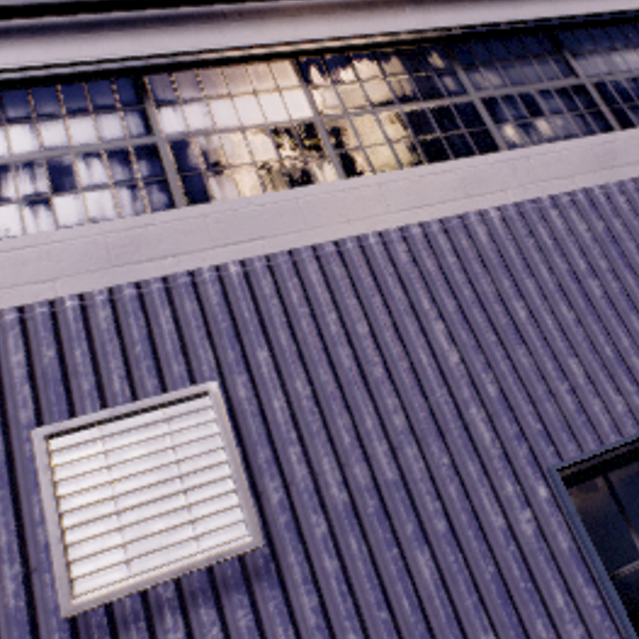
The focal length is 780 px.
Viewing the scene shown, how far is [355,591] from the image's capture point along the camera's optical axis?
4.40 meters

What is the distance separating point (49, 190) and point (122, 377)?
1591 mm

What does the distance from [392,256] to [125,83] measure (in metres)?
2.53

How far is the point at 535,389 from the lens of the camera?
509 cm

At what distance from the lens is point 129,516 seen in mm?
4464

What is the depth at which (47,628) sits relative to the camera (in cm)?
421

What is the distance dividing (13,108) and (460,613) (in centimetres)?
459

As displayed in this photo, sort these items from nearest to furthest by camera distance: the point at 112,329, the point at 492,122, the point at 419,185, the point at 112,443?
1. the point at 112,443
2. the point at 112,329
3. the point at 419,185
4. the point at 492,122

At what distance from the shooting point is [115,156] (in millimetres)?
5802

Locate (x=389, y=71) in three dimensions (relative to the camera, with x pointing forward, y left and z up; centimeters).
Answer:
(659, -63, 219)

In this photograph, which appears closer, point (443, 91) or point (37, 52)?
point (37, 52)

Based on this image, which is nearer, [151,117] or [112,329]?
[112,329]

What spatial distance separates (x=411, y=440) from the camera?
4.84m

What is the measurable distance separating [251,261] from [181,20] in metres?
2.39

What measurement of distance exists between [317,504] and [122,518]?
3.36 feet

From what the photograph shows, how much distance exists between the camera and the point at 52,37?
240 inches

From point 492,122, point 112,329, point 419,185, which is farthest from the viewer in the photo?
point 492,122

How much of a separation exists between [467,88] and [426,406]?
3.15m

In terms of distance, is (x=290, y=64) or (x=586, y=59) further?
(x=586, y=59)

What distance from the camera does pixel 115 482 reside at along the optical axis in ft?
14.9

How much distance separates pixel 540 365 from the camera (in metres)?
5.18

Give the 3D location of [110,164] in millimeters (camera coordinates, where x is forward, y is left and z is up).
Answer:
(5765, 1451, 1148)

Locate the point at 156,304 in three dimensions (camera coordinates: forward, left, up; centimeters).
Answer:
(510, 98, 13)
